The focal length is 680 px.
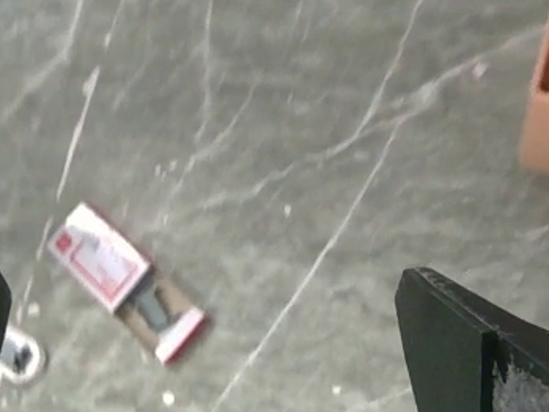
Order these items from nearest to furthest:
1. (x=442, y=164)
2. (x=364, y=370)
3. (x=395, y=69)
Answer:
(x=364, y=370) < (x=442, y=164) < (x=395, y=69)

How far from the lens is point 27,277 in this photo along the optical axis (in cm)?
44.5

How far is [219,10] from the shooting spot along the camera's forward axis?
475 mm

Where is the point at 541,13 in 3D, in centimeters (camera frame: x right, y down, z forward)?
(15.9, -11.5, 41.7)

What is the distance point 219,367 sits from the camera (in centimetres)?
39.5

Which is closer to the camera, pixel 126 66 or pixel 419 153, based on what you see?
pixel 419 153

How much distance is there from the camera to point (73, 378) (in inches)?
16.31

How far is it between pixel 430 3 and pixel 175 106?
17.7cm

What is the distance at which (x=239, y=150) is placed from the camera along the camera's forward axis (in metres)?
0.44

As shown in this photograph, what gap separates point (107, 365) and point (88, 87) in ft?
0.65

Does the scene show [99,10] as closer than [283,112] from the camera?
No

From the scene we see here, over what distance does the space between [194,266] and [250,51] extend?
150 mm

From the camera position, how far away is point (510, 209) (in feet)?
1.26

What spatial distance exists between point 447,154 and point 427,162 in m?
0.01

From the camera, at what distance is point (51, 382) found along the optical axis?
16.41 inches

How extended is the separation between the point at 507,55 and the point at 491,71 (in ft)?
0.04

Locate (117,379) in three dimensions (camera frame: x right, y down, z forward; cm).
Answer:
(-9.6, 10.5, 40.8)

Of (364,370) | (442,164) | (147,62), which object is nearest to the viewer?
(364,370)

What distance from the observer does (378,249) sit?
1.295ft

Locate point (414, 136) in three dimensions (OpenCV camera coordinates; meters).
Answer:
(0.082, -0.042, 0.411)

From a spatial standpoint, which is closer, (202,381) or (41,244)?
(202,381)

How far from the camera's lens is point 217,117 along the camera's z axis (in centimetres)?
44.8

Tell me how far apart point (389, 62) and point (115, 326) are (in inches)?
9.32
